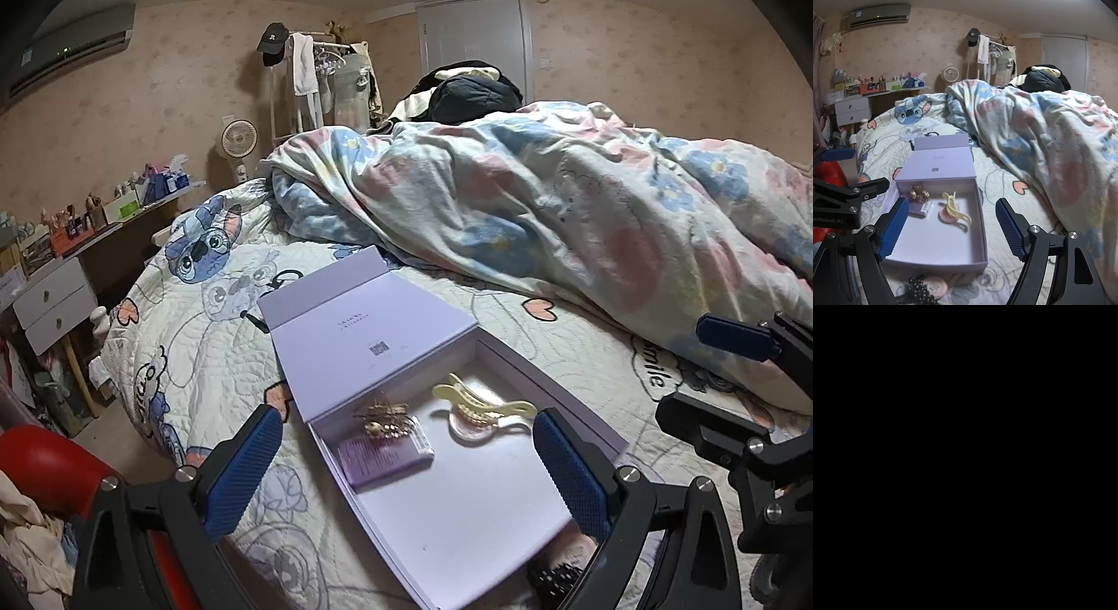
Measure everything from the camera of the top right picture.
Q: I'm checking: the bed near <1002, 187> further than 30 cm from the camera? Return a boolean.
A: true
Q: How far into the scene is the purple card near <917, 209>, counting from the camera? Tell me briefly.
A: Close to 32.3 cm.
Q: Need to know how much deeper the surface at <858, 108> is than the surface at <923, 264>. Tell me briefly.
A: The surface at <858, 108> is farther by 96.5 cm.
Q: In this picture, how far from the camera is the pink disc near <947, 217>? Tell me briefly.
A: It's roughly 31.3 cm from the lens.
Q: Which is further off, the surface at <961, 225> or the surface at <929, 190>? Tell me briefly.
A: The farther one is the surface at <929, 190>.
Q: Which of these is closer to the viewer: the surface at <929, 196> or the surface at <1019, 154>? Tell me briefly.
A: The surface at <929, 196>, it seems.
Q: What is the depth value of the surface at <931, 281>? Tell me briefly.
A: Its depth is about 17.9 cm.
